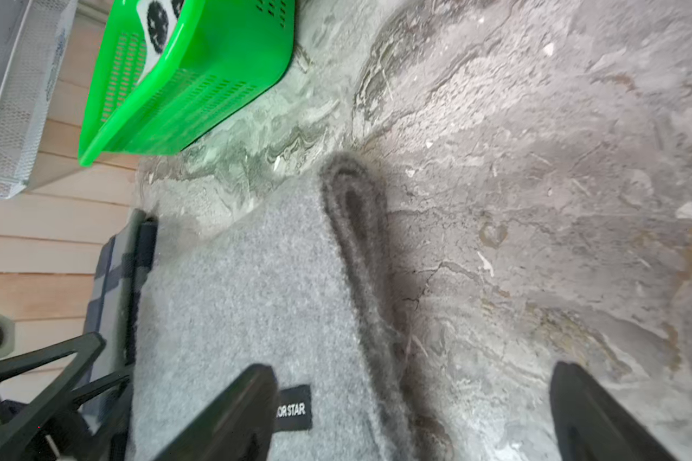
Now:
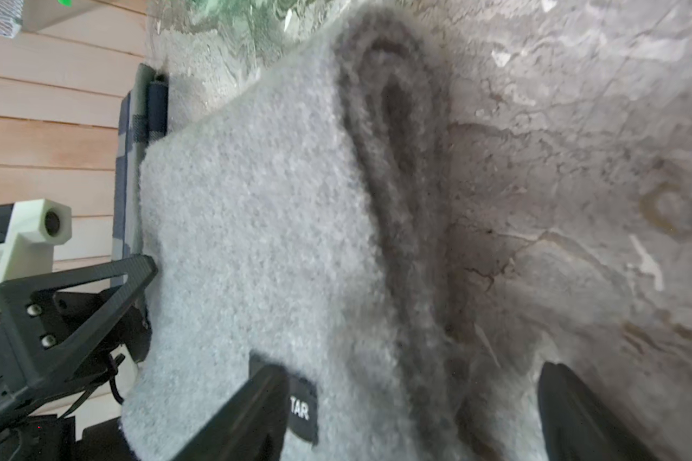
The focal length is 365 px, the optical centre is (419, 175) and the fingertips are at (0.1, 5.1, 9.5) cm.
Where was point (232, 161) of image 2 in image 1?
[246, 254]
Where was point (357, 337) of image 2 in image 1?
[336, 334]
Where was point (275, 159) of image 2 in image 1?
[281, 243]
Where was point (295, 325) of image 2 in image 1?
[293, 353]
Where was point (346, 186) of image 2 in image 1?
[327, 244]
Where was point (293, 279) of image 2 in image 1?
[291, 322]
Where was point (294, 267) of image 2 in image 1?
[291, 314]
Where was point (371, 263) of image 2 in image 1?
[342, 284]
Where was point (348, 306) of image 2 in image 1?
[330, 318]
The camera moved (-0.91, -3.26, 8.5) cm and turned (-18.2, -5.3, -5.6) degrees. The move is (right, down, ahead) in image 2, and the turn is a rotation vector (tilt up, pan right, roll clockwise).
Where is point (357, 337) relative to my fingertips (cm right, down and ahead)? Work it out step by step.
Match in image 1: (336, 334)
Lens distortion: small
Without the rotation = (336, 334) rotated by (18.2, 5.3, 5.6) degrees = (368, 201)
Shift in y = 201 - 337 = -136 px
Pixels from centre = 201 - 175 = 26 px
Depth = (focal length * move down - pixels from centre * move ahead) / shift = (365 * (-3.26) - 26 * 8.5) / (-136) = (-1189.9 - 221) / (-136) = -1410.9 / (-136) = 10.4 cm
Right of the camera ~ -1.8 cm
Down from the camera ~ 4.3 cm
From the fingertips = (right, down, depth) - fingertips = (-1.8, 4.3, 10.4) - (0.1, 5.1, 9.5) = (-1.9, -0.8, 0.9) cm
If I closed now, would that point be between the fingertips? maybe
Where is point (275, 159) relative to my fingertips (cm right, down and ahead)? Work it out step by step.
Match in image 1: (281, 243)
Lens distortion: small, but non-square pixels can throw off triangulation
Depth by eye ~ 13.3 cm
Right of the camera = (x - centre x) * depth / focal length = (275 - 419) * 13.3 / 365 = -5.2 cm
Down from the camera = (y - centre y) * depth / focal length = (159 - 175) * 13.3 / 365 = -0.6 cm
From the fingertips = (right, down, depth) - fingertips = (-5.2, -0.6, 13.3) - (0.1, 5.1, 9.5) = (-5.3, -5.7, 3.8) cm
If I closed now, would that point be between the fingertips? no
